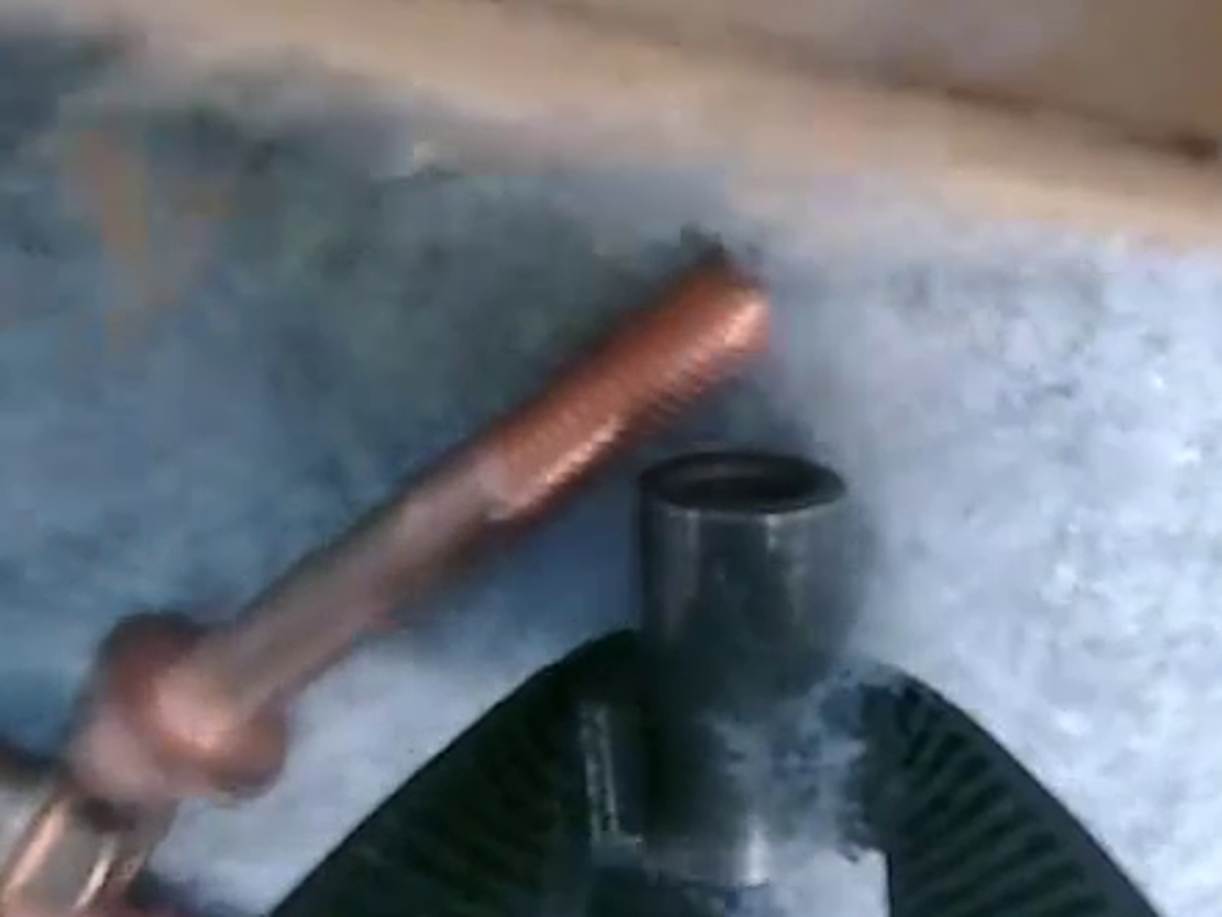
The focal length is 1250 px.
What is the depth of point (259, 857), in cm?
13.3
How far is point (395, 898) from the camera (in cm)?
8.9
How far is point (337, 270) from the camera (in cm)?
11.3
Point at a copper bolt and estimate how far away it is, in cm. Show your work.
Pixel: (187, 721)
Opposite edges: (84, 774), (757, 352)
Span in the image = sqrt((757 - 84)**2 + (774 - 352)**2) = 794 px
Physical span ~ 7.1 cm
Depth = focal length * physical span / span in the image = 1250 * 7.1 / 794 = 11.2 cm
